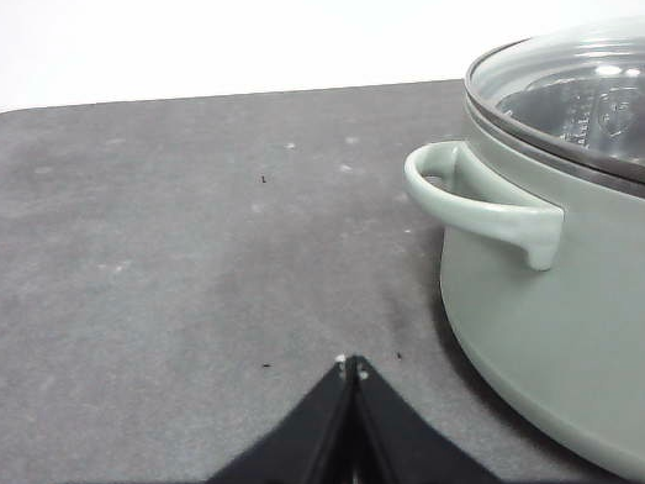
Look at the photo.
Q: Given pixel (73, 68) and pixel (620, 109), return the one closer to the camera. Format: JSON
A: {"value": "pixel (620, 109)"}
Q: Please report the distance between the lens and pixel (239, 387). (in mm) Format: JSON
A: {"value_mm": 290}
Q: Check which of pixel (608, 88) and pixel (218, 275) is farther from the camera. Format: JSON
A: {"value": "pixel (218, 275)"}
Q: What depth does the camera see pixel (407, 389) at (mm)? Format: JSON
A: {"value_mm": 280}
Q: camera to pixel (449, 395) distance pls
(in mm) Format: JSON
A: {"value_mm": 275}
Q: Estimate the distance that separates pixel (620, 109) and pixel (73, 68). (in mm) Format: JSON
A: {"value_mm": 638}
